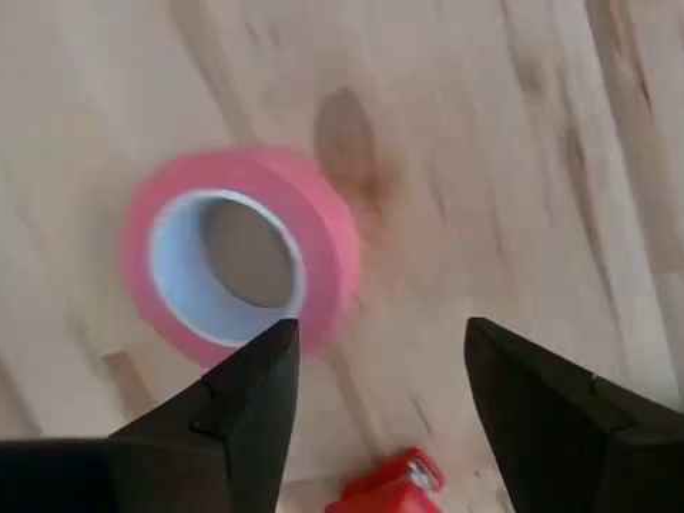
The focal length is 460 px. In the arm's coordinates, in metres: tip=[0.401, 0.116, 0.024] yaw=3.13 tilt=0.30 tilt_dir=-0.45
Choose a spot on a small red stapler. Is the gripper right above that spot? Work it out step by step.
Small red stapler: at (386, 485)
Where the gripper would land: (403, 299)
Error right in the picture ≈ -0.003 m
Error up in the picture ≈ -0.061 m
Picture right, in the arm's axes = (cos(yaw), sin(yaw)) = (cos(3.13), sin(3.13)) = (-1.000, 0.012)
Picture up, in the arm's axes = (-sin(yaw), cos(yaw)) = (-0.012, -1.000)
Move = error right × picture right + error up × picture up = -0.003 × (-1.000, 0.012) + (-0.061) × (-0.012, -1.000) = (0.004, 0.061) m
Target = tip + move = (0.401, 0.116) + (0.004, 0.061) = (0.405, 0.177) m
Length of the move = √(0.004² + 0.061²) = 0.061 m
Lined up (within 0.02 m)? 0.061 ≥ 0.02, so no
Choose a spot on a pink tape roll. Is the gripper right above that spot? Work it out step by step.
Pink tape roll: at (237, 250)
Where the gripper would land: (403, 299)
Error right in the picture ≈ -0.052 m
Error up in the picture ≈ 0.012 m
Picture right, in the arm's axes = (cos(yaw), sin(yaw)) = (cos(3.13), sin(3.13)) = (-1.000, 0.012)
Picture up, in the arm's axes = (-sin(yaw), cos(yaw)) = (-0.012, -1.000)
Move = error right × picture right + error up × picture up = -0.052 × (-1.000, 0.012) + 0.012 × (-0.012, -1.000) = (0.052, -0.013) m
Target = tip + move = (0.401, 0.116) + (0.052, -0.013) = (0.453, 0.103) m
Length of the move = √(0.052² + (-0.013)²) = 0.054 m
Lined up (within 0.02 m)? 0.054 ≥ 0.02, so no
